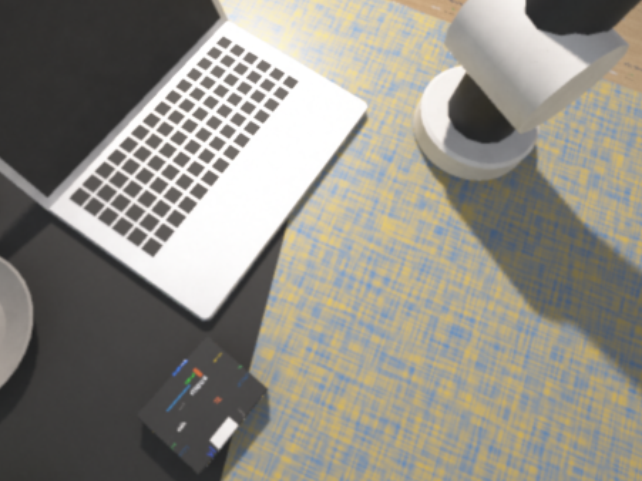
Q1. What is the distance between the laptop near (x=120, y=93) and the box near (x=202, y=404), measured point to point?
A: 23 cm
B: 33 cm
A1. B

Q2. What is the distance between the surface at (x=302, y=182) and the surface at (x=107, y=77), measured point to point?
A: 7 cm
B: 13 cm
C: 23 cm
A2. C

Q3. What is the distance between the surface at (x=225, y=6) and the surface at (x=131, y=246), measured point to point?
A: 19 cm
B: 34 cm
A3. B

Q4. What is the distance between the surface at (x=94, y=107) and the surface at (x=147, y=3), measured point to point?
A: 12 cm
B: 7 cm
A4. A

